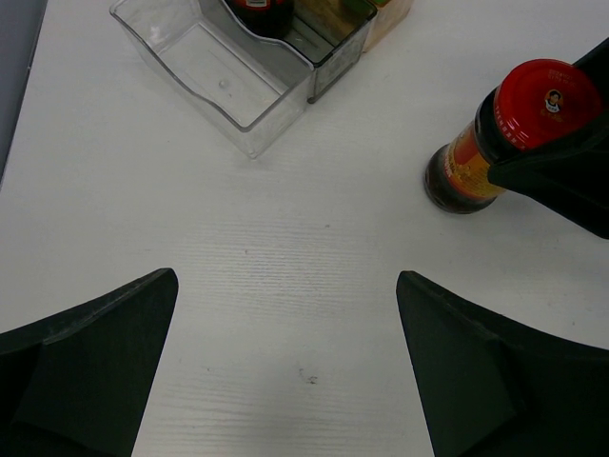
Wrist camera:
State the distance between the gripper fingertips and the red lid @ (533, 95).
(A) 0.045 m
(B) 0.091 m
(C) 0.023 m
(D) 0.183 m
D
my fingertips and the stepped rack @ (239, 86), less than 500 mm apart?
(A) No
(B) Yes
B
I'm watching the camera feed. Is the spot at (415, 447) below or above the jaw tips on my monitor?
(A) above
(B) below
B
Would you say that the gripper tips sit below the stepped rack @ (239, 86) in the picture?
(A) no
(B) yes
B
